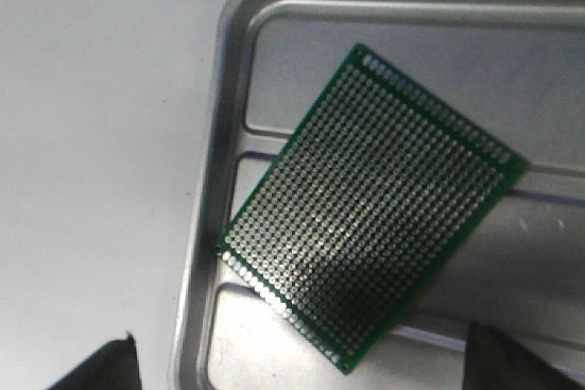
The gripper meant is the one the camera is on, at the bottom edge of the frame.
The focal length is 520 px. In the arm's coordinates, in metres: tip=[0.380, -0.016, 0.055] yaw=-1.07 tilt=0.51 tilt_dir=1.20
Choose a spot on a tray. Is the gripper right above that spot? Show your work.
Tray: pixel (534, 63)
Spot straight below the gripper: (354, 337)
Offset right in the picture ~ 0.050 m
Offset up in the picture ~ 0.075 m
Picture right, in the arm's axes = (cos(yaw), sin(yaw)) = (cos(-1.07), sin(-1.07)) = (0.480, -0.877)
Picture up, in the arm's axes = (-sin(yaw), cos(yaw)) = (0.877, 0.480)
Move = offset right * picture right + offset up * picture up = 0.050 * (0.480, -0.877) + 0.075 * (0.877, 0.480) = (0.090, -0.008) m
New position = tip + move = (0.380, -0.016) + (0.090, -0.008) = (0.470, -0.024) m
Distance to move = sqrt(0.090**2 + (-0.008)**2) = 0.090 m
Lined up (within 0.02 m)? 0.090 >= 0.02, so no
